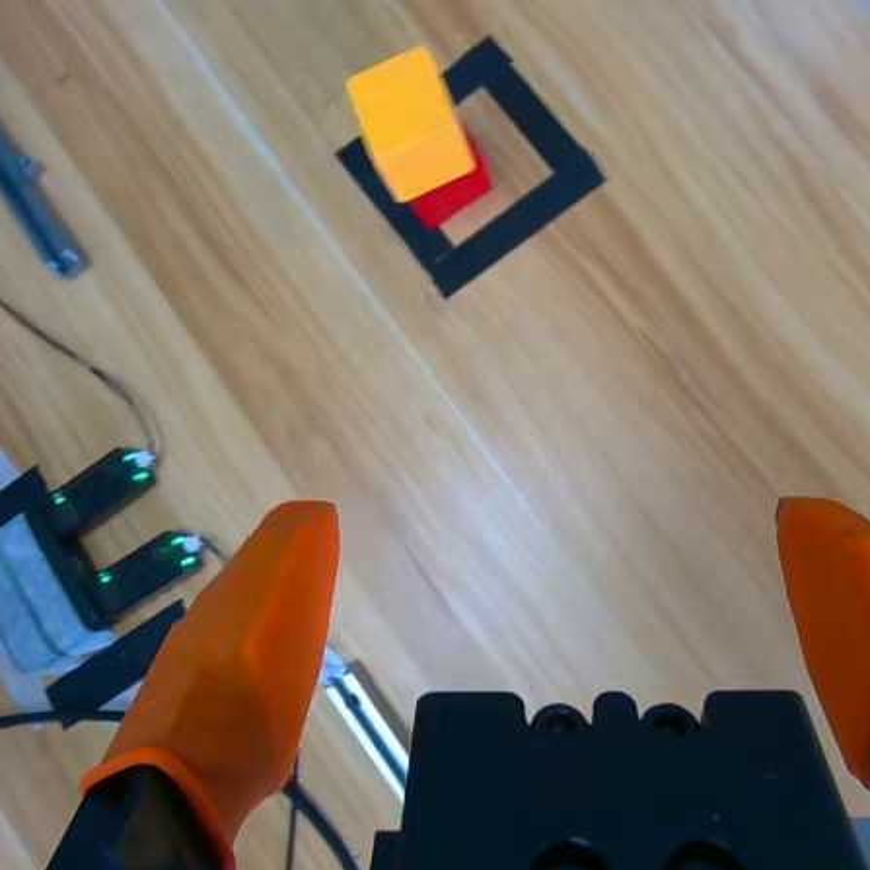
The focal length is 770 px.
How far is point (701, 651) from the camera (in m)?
0.362
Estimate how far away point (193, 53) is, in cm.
41.4
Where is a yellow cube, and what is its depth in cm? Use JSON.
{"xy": [419, 150], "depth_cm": 31.7}
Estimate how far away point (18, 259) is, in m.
0.416
